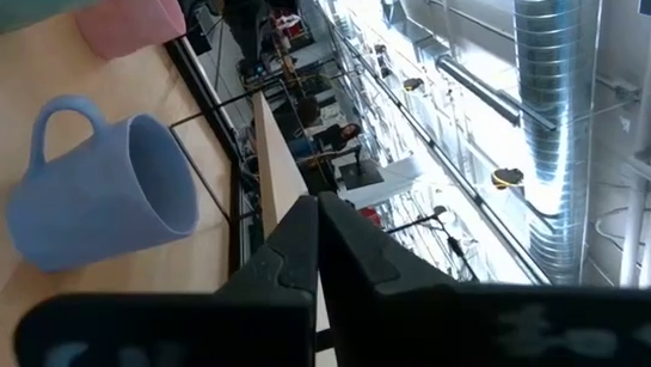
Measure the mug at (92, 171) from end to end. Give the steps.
Real span ~ 10.3 cm
Endpoints: (72, 95), (114, 255)
Apparent span = sqrt((114 - 72)**2 + (255 - 95)**2) = 165 px
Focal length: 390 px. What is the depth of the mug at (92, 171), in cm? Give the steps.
Depth = focal length * real span / apparent span = 390 * 10.3 / 165 = 24.3 cm
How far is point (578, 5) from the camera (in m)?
2.271
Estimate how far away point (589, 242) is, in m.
3.136
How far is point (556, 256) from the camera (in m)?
3.286
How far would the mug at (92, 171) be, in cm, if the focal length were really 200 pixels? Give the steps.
Depth = focal length * real span / apparent span = 200 * 10.3 / 165 = 12.5 cm
